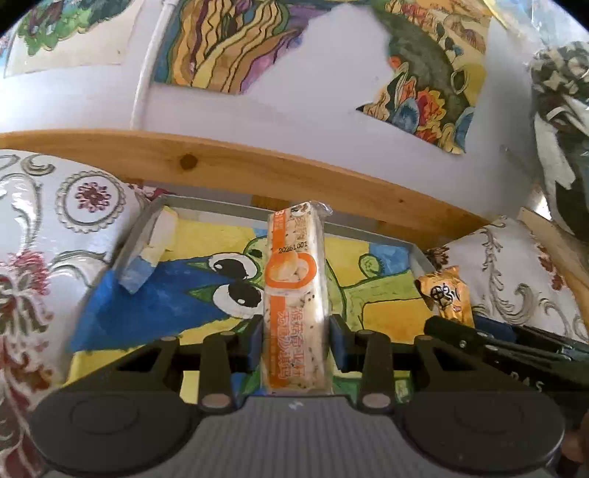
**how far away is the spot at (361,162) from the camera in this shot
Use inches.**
15.4 in.

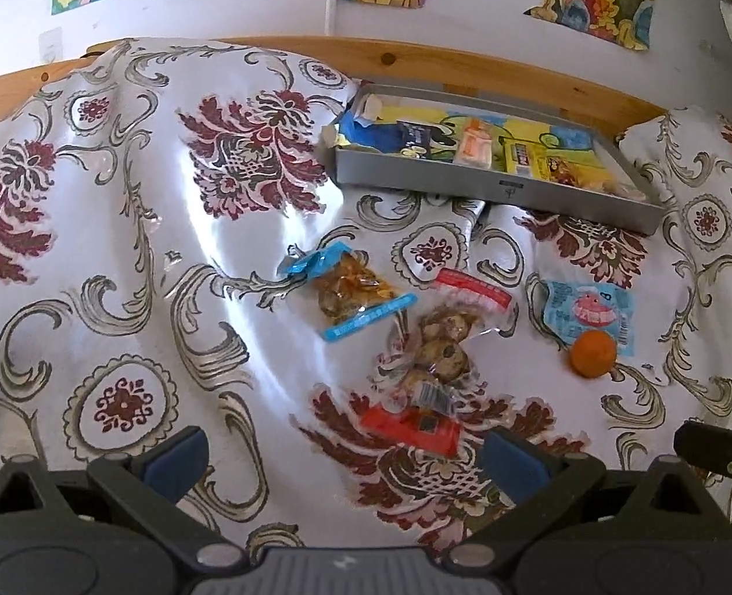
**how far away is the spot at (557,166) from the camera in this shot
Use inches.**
17.7 in.

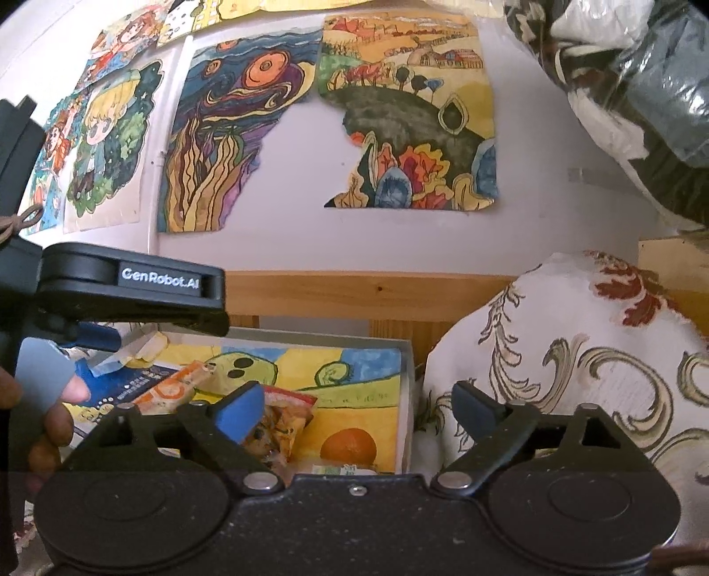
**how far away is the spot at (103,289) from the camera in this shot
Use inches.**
3.6 in.

